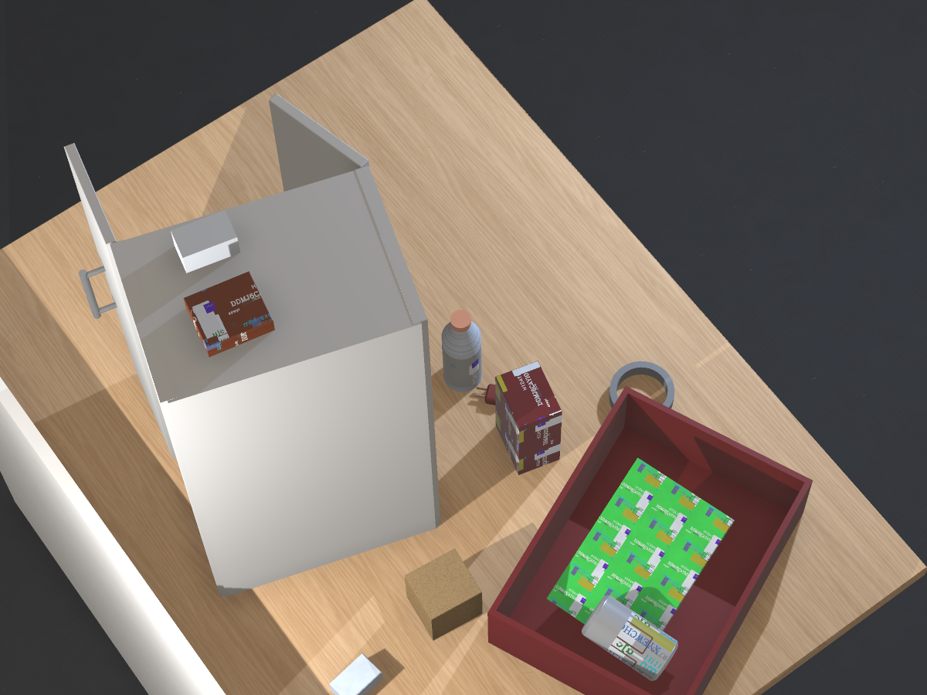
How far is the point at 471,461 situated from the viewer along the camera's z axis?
3403 mm

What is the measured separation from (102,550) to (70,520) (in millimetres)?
188

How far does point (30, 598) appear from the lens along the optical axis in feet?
13.73

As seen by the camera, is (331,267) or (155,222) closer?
(331,267)

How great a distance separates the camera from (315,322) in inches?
109.57

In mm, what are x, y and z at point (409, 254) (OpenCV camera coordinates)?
(-83, -144, 3564)

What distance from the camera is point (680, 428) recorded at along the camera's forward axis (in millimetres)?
3320

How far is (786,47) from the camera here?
4.70 m

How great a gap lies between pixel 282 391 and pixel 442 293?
0.76 meters

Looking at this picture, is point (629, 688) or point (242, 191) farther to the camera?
point (242, 191)

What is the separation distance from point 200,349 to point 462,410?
748mm

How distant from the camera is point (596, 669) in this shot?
10.265 feet

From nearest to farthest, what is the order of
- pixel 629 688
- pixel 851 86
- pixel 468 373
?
pixel 629 688 < pixel 468 373 < pixel 851 86

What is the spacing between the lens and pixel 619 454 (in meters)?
3.40

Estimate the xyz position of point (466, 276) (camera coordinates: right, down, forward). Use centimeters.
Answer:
(0.4, -11.0, 354.5)

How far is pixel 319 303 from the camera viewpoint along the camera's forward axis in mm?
2795

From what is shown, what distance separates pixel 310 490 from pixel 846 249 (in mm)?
1733
